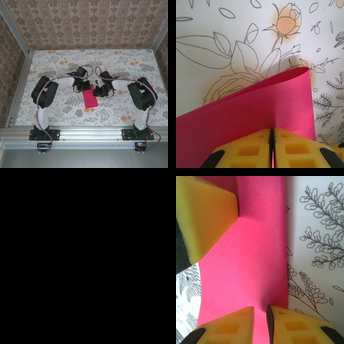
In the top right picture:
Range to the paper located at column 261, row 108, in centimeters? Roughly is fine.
The z-distance from the camera to the paper located at column 261, row 108 is 8 cm.

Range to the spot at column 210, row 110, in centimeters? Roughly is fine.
The z-distance from the camera to the spot at column 210, row 110 is 7 cm.

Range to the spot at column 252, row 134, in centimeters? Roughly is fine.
The z-distance from the camera to the spot at column 252, row 134 is 8 cm.

